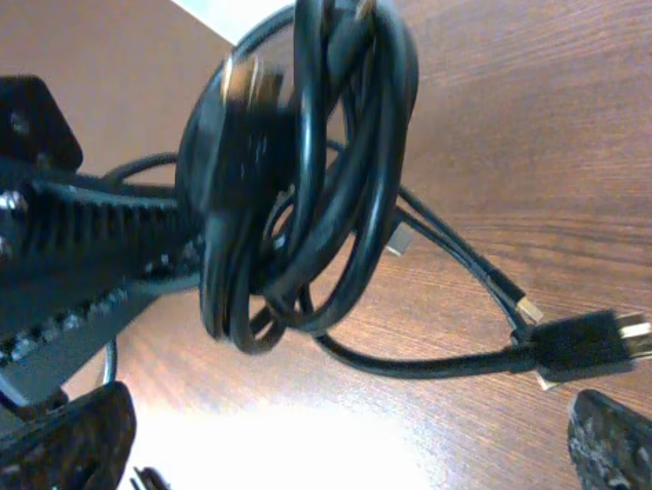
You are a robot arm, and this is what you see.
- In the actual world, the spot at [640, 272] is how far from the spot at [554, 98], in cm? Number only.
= 15.1
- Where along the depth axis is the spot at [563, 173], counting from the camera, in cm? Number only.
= 29.3
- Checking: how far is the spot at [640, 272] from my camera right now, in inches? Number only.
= 9.3
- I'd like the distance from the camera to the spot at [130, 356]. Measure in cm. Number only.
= 77.9
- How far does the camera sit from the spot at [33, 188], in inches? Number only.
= 5.6
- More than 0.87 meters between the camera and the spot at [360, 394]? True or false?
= False
